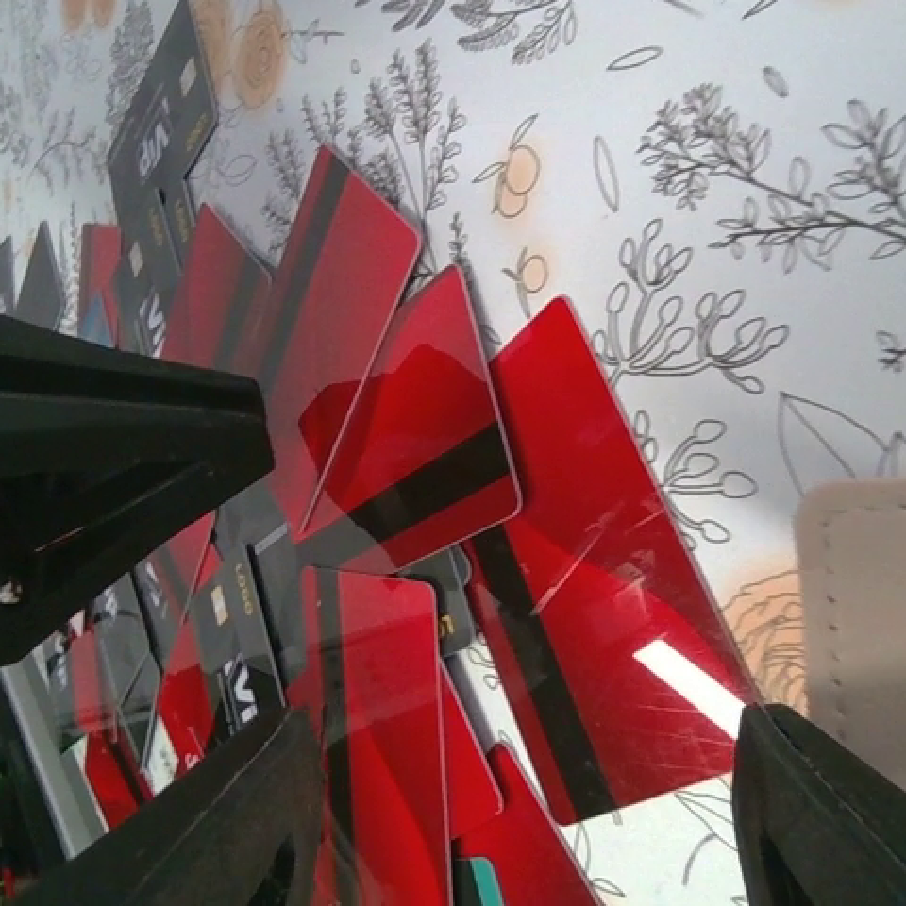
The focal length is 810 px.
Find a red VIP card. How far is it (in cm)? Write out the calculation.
Position in the image: (625, 680)
Opposite edges: (499, 353), (667, 792)
Size in the image = sqrt((667 - 499)^2 + (792 - 353)^2) = 470 px
Physical size ≈ 8.5 cm
Distance from the camera = focal length * physical size / size in the image = 810 * 8.5 / 470 = 14.6 cm
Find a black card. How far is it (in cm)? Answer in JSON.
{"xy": [2, 282], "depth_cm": 44.9}
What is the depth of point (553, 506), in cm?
15.1
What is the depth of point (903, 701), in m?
0.084
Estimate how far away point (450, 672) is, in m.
0.173
